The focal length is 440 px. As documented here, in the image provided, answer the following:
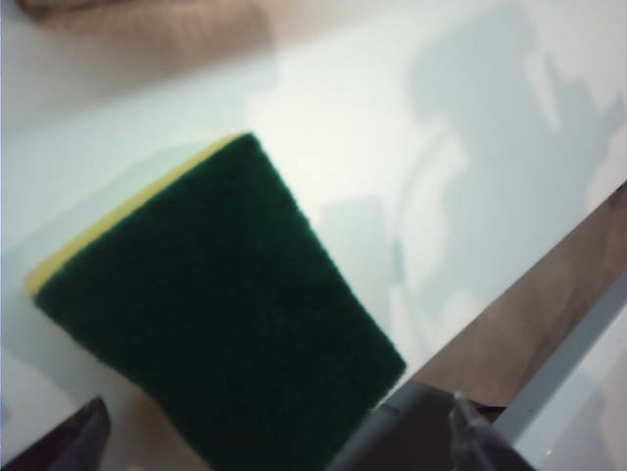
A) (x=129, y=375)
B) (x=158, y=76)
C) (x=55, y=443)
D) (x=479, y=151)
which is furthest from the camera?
(x=479, y=151)

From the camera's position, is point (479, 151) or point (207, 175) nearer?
point (207, 175)

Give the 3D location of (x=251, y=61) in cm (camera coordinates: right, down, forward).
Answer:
(-2.5, -6.2, 15.7)

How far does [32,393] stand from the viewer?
0.128 metres

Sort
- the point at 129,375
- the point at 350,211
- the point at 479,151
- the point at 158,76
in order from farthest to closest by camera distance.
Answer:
the point at 479,151, the point at 350,211, the point at 158,76, the point at 129,375

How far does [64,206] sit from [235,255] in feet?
0.169

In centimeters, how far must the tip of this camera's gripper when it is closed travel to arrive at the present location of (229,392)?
4.0

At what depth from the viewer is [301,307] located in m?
0.141

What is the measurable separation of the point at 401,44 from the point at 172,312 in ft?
0.483

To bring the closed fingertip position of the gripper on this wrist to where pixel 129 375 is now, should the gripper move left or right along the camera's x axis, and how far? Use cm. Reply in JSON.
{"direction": "left", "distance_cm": 4.0}

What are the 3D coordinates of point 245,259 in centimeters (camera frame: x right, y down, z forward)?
(-2.2, 0.7, 13.0)

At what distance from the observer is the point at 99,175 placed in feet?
0.439

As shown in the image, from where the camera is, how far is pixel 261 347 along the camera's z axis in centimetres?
13.5

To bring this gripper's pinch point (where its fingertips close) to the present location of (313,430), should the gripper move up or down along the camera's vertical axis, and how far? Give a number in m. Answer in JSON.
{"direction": "down", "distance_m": 0.025}

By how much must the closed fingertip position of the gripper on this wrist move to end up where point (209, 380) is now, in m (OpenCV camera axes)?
(-0.023, 0.003, 0.032)

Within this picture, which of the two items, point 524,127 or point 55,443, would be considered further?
point 524,127

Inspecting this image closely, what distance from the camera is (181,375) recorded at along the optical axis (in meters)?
0.122

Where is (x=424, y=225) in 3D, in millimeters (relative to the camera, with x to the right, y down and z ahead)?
(48, -5, 208)

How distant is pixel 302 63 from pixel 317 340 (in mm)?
102

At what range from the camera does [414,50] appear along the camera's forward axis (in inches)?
7.79

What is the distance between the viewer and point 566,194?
270mm

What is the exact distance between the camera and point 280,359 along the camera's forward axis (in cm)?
13.8

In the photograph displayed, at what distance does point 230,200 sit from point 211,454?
73 millimetres

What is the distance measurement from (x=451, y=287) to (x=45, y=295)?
17.3 cm

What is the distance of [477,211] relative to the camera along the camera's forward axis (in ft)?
0.745

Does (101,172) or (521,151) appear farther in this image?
(521,151)

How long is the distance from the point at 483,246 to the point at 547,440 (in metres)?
0.143
